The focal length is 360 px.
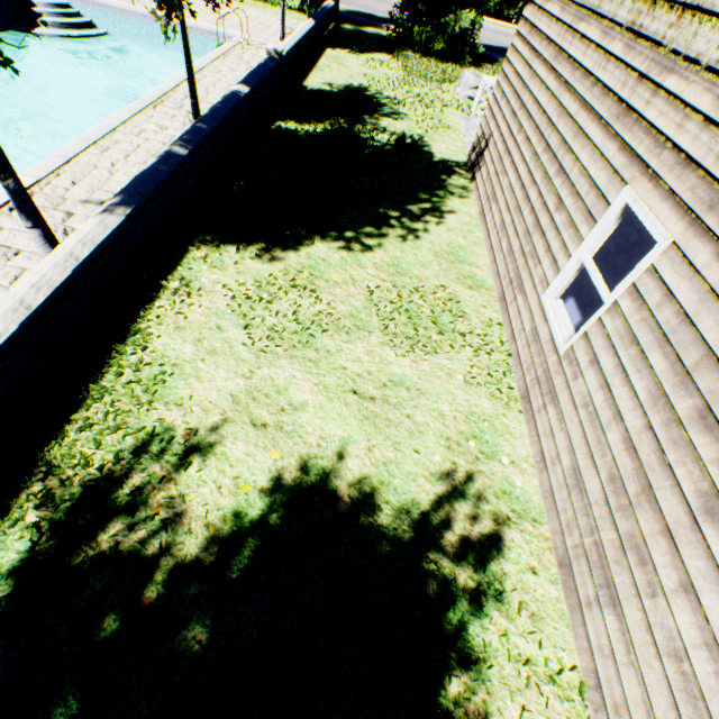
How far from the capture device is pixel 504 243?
6527 mm

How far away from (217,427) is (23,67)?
1710 cm

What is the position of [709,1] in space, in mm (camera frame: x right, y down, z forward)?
(3116, -3186, 3201)

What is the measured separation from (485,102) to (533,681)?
1563 cm

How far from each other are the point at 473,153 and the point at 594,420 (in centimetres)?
856

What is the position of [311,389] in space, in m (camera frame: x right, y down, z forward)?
(-0.61, 0.38, 4.56)

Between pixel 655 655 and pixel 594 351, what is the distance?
2.55 metres

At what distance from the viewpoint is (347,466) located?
4.02 m

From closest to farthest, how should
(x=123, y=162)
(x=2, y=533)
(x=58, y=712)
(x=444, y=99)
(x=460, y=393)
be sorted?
(x=58, y=712) → (x=2, y=533) → (x=460, y=393) → (x=123, y=162) → (x=444, y=99)

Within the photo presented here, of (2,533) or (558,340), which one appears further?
(558,340)

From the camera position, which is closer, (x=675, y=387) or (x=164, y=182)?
(x=675, y=387)

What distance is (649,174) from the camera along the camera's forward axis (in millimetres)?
3502

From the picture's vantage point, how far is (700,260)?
284 cm

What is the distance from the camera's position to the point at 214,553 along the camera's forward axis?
3.28 meters

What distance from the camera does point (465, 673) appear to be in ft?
10.1

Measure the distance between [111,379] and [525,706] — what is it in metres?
5.10

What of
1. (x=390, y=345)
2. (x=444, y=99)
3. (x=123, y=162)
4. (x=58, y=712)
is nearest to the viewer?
(x=58, y=712)

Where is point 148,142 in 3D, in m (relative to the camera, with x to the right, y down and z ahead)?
(-4.47, -4.61, 7.62)

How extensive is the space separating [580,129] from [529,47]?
12.6ft

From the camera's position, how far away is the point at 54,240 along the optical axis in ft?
16.4

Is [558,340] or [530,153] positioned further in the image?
[530,153]

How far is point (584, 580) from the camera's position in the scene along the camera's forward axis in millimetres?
3363

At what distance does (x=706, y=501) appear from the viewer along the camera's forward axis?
247cm
